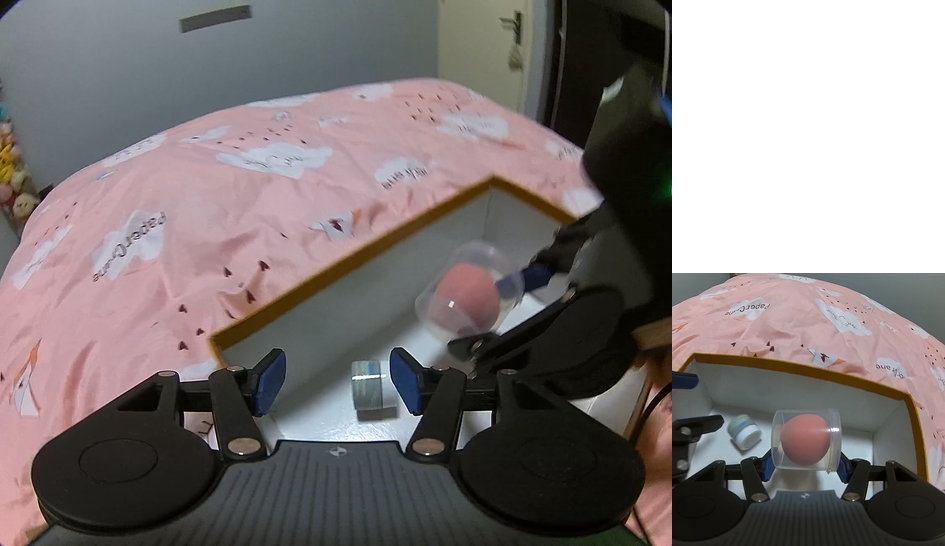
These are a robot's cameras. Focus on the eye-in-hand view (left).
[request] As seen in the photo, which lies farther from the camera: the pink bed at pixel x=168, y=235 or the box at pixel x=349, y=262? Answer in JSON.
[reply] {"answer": "pink bed"}
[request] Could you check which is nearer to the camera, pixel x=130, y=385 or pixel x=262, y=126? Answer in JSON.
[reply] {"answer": "pixel x=130, y=385"}
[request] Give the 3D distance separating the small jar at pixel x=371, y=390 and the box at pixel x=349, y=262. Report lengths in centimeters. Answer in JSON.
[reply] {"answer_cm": 9.5}
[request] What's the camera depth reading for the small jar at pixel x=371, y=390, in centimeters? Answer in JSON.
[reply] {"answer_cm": 22.1}
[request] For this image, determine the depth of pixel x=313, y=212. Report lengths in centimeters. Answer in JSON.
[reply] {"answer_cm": 46.2}
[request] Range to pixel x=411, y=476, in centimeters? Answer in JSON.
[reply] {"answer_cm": 5.2}
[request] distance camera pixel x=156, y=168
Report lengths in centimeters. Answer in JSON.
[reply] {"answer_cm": 49.0}
